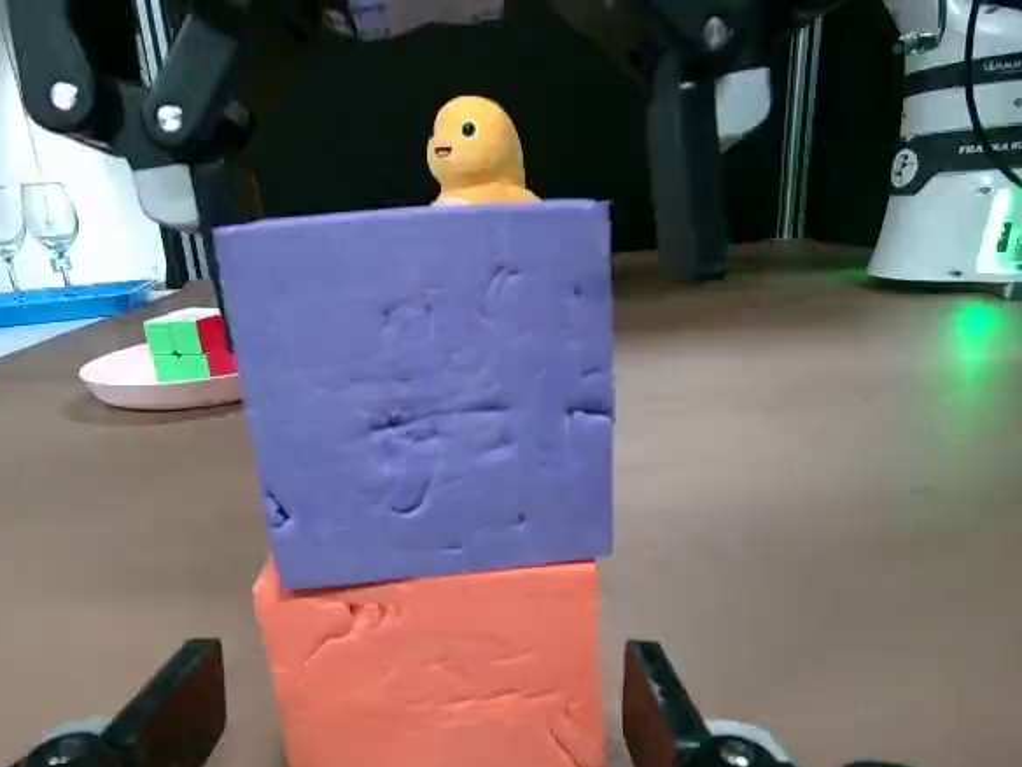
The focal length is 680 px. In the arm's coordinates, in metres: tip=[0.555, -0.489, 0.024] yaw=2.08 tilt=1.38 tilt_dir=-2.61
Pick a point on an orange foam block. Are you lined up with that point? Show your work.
Orange foam block: pixel (440, 708)
Going straight down, the gripper lands at: (439, 731)
Gap right in the picture ≈ 0.005 m
Gap up in the picture ≈ -0.029 m (measured parallel to the ground, though from here the point appears above the landing spot)
Picture right, in the arm's axes = (cos(yaw), sin(yaw)) = (cos(2.08), sin(2.08)) = (-0.487, 0.873)
Picture up, in the arm's axes = (-sin(yaw), cos(yaw)) = (-0.873, -0.487)
Move = gap right × picture right + gap up × picture up = 0.005 × (-0.487, 0.873) + (-0.029) × (-0.873, -0.487) = (0.023, 0.018) m
Goal = tip + move = (0.555, -0.489) + (0.023, 0.018) = (0.578, -0.471) m
Distance to move = √(0.023² + 0.018²) = 0.029 m
Lined up (within 0.02 m)? 0.029 ≥ 0.02, so no
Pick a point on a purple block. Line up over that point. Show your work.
Purple block: pixel (424, 349)
Going straight down, the gripper lands at: (439, 731)
Gap right in the picture ≈ 0.009 m (measured parallel to the ground, though from here the point appears left of the landing spot)
Gap up in the picture ≈ -0.025 m (measured parallel to the ground, though from here the point appears above the landing spot)
Picture right, in the arm's axes = (cos(yaw), sin(yaw)) = (cos(2.08), sin(2.08)) = (-0.487, 0.873)
Picture up, in the arm's axes = (-sin(yaw), cos(yaw)) = (-0.873, -0.487)
Move = gap right × picture right + gap up × picture up = 0.009 × (-0.487, 0.873) + (-0.025) × (-0.873, -0.487) = (0.017, 0.020) m
Goal = tip + move = (0.555, -0.489) + (0.017, 0.020) = (0.572, -0.469) m
Distance to move = √(0.017² + 0.020²) = 0.026 m
Lined up to begin with (within 0.02 m)? 0.026 ≥ 0.02, so no
